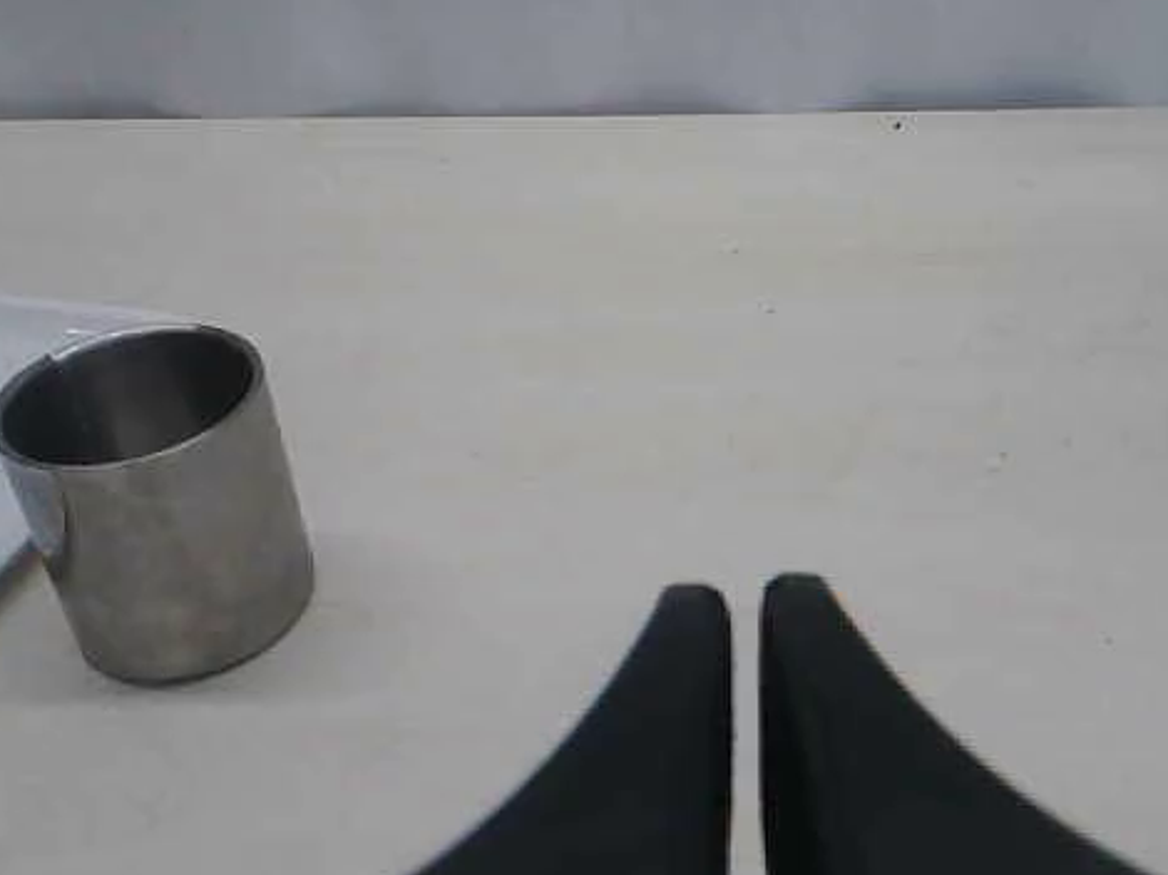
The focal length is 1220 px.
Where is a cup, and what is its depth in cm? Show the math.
Pixel: (137, 570)
Edges: (103, 334), (215, 668)
Size in the image = √((215 - 103)² + (668 - 334)²) = 352 px
Real size ≈ 10.3 cm
Depth = focal length · real size / size in the image = 1220 · 10.3 / 352 = 35.7 cm
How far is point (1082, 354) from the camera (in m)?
0.492
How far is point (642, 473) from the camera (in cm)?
42.9
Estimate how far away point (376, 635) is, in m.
0.366
